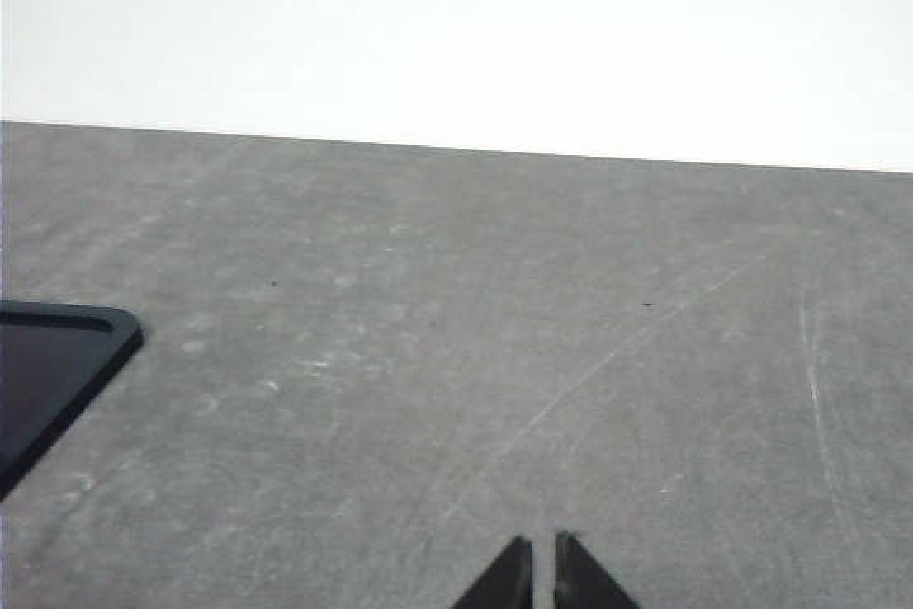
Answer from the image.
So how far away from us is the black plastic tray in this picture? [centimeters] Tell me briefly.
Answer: Roughly 36.4 centimetres.
